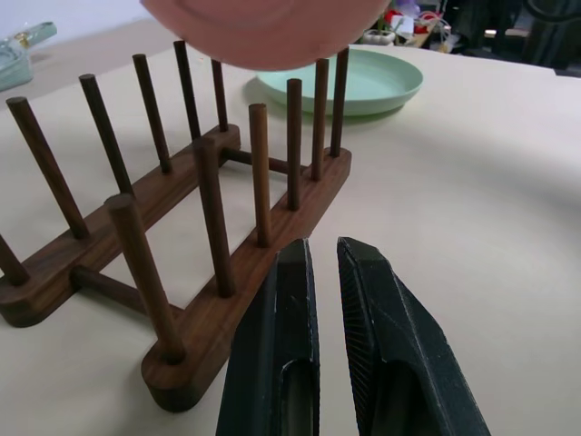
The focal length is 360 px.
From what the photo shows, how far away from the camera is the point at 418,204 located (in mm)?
255

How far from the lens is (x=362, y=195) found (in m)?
0.264

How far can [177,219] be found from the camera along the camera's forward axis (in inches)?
9.41

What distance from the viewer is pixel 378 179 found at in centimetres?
28.1

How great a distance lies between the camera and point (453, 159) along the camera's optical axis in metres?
0.306

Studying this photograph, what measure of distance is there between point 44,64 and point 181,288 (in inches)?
20.10

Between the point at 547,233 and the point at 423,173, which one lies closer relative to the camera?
the point at 547,233

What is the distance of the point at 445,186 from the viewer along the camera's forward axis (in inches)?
10.80

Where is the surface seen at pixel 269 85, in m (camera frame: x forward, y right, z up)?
(0.375, -0.022, 0.138)

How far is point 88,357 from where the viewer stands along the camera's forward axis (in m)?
0.162

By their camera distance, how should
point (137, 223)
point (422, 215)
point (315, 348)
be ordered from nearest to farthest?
point (315, 348), point (137, 223), point (422, 215)

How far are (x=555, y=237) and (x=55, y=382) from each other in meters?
0.288

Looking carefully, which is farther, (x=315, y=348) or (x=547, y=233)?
(x=547, y=233)

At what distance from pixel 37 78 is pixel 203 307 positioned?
1.552 ft

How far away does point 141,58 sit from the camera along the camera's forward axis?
0.676ft

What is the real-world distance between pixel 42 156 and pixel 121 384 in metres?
0.112

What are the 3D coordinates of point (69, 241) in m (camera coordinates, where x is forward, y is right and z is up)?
(0.196, -0.122, -0.013)

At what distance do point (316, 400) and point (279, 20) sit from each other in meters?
0.187

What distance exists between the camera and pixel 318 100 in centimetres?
21.3

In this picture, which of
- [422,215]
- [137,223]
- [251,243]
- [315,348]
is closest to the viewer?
[315,348]

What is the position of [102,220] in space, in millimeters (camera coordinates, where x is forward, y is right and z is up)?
(212, -112, -1)

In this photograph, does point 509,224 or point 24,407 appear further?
point 509,224

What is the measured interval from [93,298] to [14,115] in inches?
3.74
